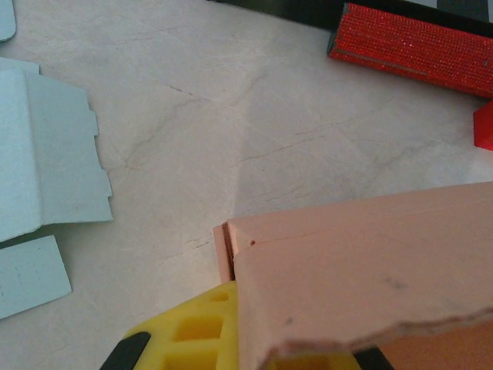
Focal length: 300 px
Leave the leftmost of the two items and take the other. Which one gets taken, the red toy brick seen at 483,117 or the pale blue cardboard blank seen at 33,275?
the red toy brick
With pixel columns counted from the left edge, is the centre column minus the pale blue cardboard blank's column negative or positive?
positive
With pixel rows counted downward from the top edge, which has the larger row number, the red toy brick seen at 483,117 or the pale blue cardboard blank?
the pale blue cardboard blank
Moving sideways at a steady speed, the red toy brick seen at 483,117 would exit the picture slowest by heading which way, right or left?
left
